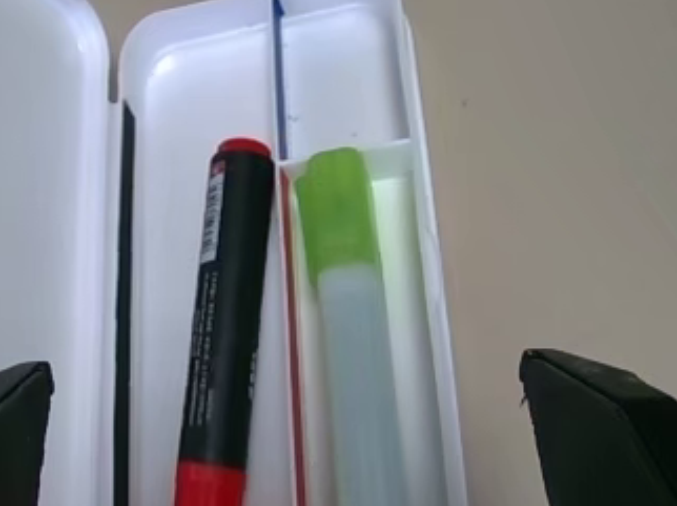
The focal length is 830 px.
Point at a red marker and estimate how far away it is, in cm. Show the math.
Location: (232, 267)
Endpoints: (190, 369), (253, 375)
Apparent size = sqrt((253 - 190)**2 + (375 - 369)**2) = 63 px
Physical size ~ 1.6 cm
Depth = focal length * physical size / apparent size = 830 * 1.6 / 63 = 21.1 cm
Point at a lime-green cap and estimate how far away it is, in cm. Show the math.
Location: (335, 194)
Endpoints: (302, 220), (373, 210)
Apparent size = sqrt((373 - 302)**2 + (220 - 210)**2) = 72 px
Physical size ~ 1.8 cm
Depth = focal length * physical size / apparent size = 830 * 1.8 / 72 = 20.8 cm
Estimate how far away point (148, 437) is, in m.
0.223
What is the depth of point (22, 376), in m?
0.114
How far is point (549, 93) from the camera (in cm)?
23.0
